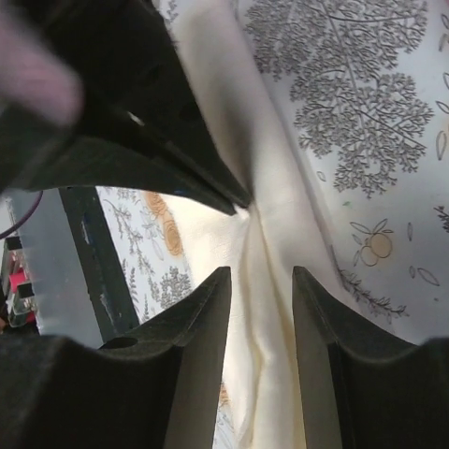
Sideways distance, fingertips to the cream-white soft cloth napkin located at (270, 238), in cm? 0.4 cm to the right.
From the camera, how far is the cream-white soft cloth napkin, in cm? 15.8 cm.
